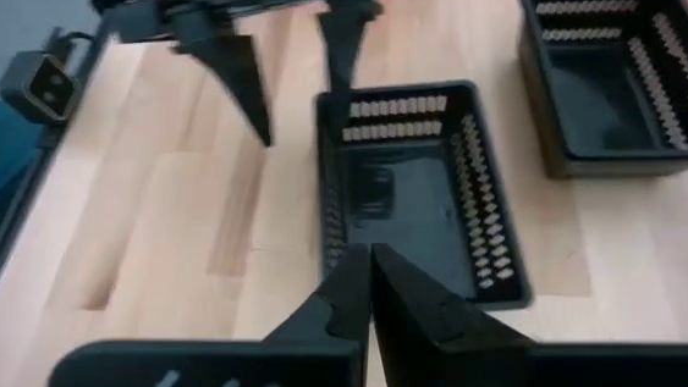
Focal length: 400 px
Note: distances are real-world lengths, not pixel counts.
**Point x=159, y=348 to point x=346, y=261, how far?**
5.9 centimetres

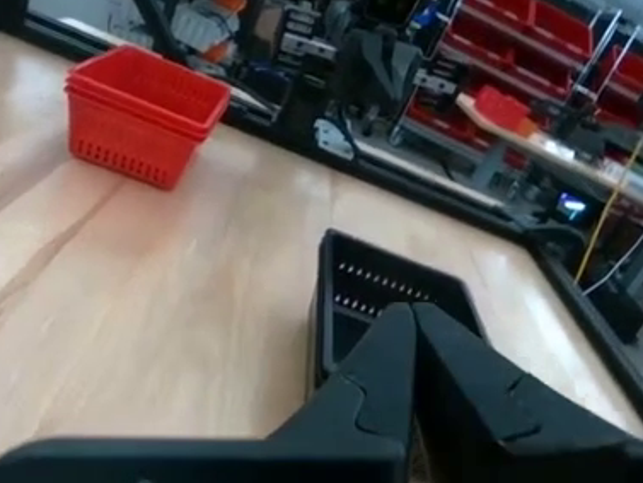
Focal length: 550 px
**Point x=616, y=296 to point x=635, y=173, how far?**
65.6 centimetres

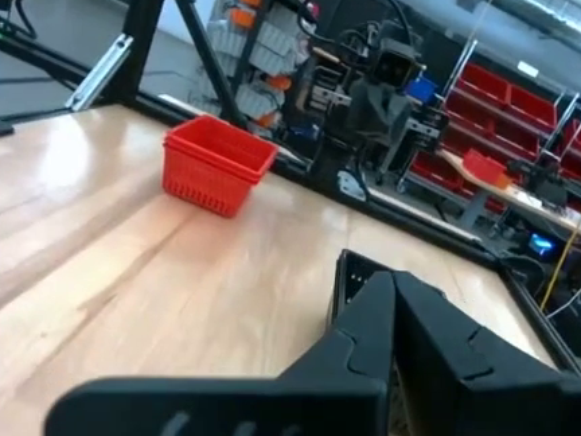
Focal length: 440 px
**Point x=439, y=382 to point x=65, y=249, how far?**
36.3 centimetres

